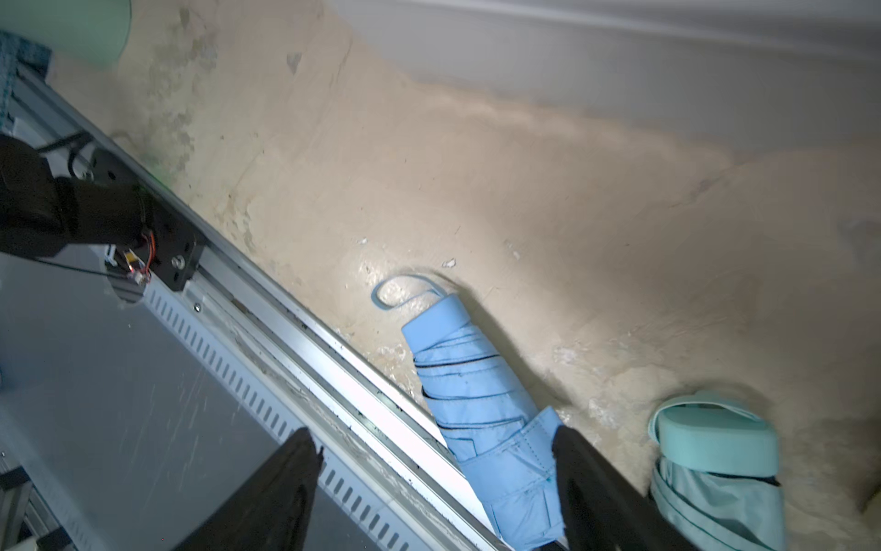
Tracing a straight line with your finger from the mint umbrella at (716, 458) toward the light blue folded umbrella at (477, 405), do you move right or left?
left
With left and right reversed by mistake, which of the light blue folded umbrella at (477, 405) or the mint umbrella at (716, 458) would be picked as 'the one on the left'?
the mint umbrella
